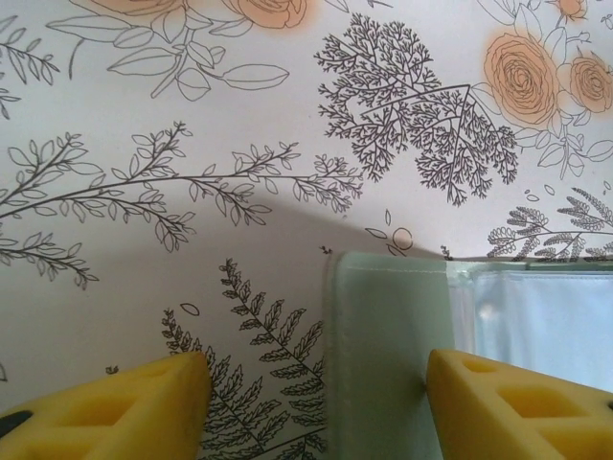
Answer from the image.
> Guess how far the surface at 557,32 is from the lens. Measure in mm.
Around 162 millimeters.
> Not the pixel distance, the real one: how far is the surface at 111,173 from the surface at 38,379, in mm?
Around 51 millimeters.
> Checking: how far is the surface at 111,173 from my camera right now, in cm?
Around 9.6 centimeters.
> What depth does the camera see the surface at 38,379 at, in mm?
Around 84 millimeters.
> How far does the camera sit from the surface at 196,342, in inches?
Around 3.8 inches.
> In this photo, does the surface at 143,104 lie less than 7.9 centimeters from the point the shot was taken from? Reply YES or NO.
NO.
